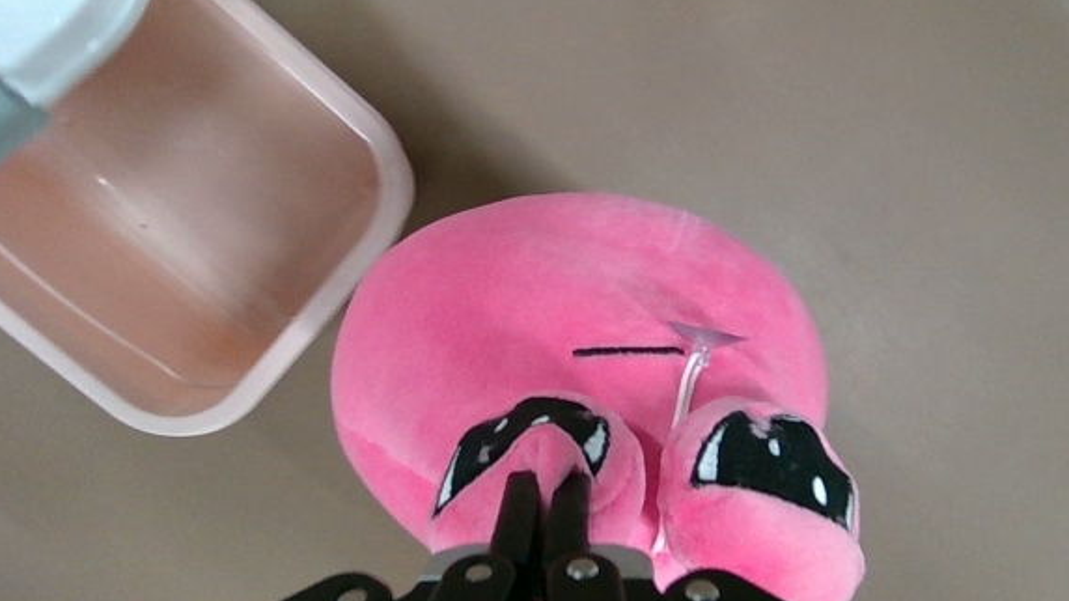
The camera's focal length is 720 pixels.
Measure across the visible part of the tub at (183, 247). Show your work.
Actual span ≈ 23.4 cm
Opposite edges: (59, 374), (308, 52)
Apparent span = √((308 − 59)² + (374 − 52)²) = 407 px
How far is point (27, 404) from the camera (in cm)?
56.4
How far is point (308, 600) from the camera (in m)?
0.108
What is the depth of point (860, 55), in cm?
54.2
